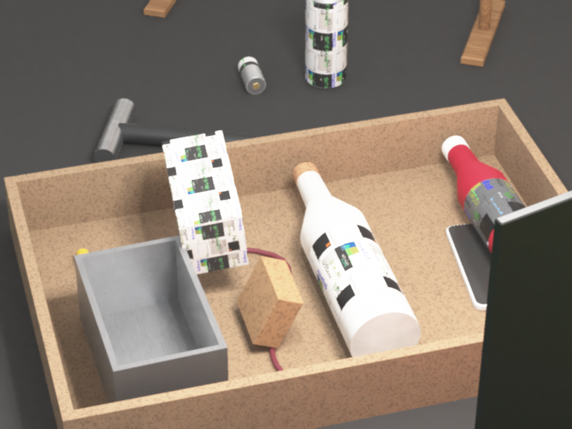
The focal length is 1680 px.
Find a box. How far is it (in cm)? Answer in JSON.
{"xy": [206, 201], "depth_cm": 176.3}
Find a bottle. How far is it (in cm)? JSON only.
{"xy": [352, 271], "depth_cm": 175.4}
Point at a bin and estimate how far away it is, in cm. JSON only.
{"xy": [148, 320], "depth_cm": 179.9}
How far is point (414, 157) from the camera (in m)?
2.014
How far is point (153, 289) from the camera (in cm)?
180.6
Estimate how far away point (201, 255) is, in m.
1.776
